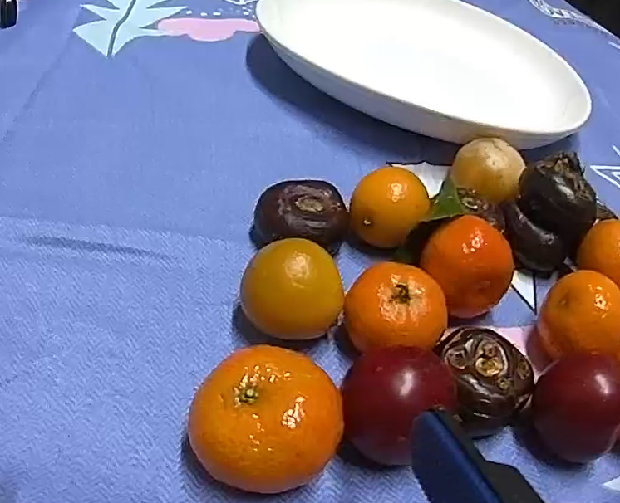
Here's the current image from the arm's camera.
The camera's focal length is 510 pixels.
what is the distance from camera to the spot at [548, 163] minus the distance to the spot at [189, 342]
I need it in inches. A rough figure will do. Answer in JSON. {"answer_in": 2}
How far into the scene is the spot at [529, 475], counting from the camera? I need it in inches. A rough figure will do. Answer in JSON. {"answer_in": 6}
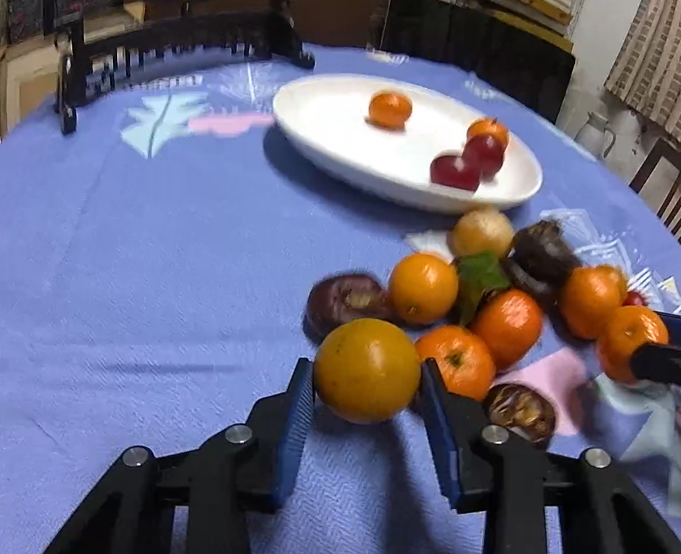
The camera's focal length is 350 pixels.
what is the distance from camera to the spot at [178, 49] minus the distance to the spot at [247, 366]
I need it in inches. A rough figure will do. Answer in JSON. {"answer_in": 9}
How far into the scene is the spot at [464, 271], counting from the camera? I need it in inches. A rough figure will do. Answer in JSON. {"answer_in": 7}
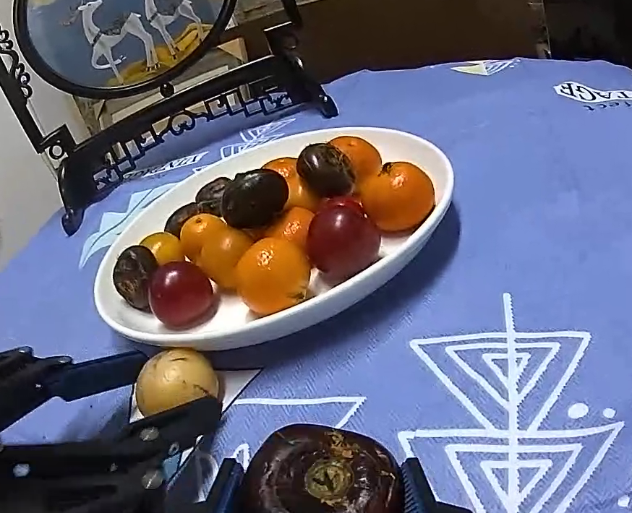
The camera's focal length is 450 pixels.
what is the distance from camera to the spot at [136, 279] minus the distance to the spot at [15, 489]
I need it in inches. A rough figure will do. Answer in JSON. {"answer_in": 7}
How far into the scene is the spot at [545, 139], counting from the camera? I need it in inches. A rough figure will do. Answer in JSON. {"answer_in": 14}
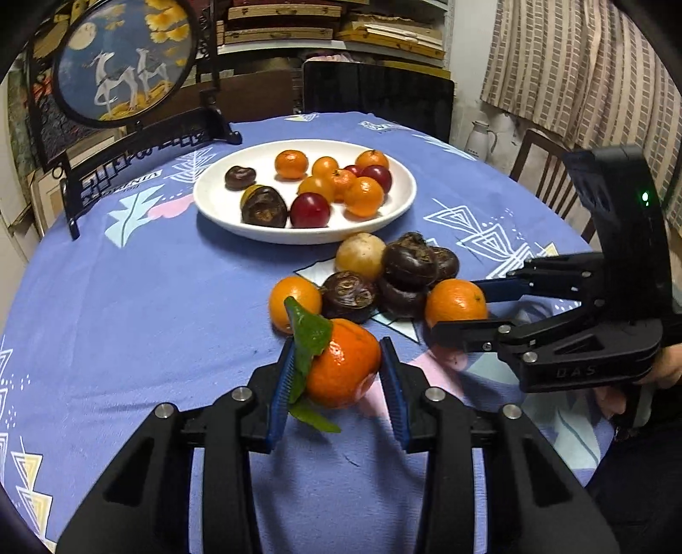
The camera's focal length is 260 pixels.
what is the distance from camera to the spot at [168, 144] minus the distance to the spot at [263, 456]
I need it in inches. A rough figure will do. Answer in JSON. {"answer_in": 11}
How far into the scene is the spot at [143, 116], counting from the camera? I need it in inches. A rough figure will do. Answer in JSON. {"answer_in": 12}
